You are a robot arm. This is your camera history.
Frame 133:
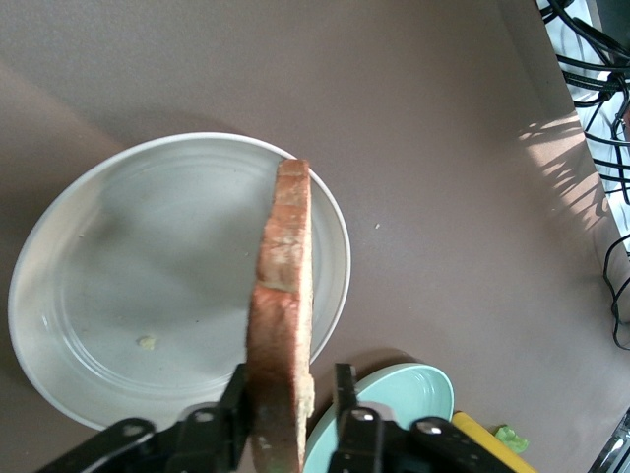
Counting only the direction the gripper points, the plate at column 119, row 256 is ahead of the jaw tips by 6 cm.
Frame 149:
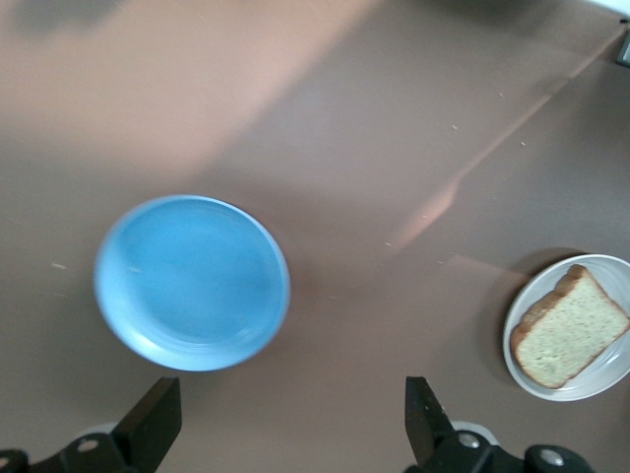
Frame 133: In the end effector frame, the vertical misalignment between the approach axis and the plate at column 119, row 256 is 5 cm up.
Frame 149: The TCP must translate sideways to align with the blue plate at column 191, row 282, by 13 cm to the left.
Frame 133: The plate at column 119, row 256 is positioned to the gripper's left.
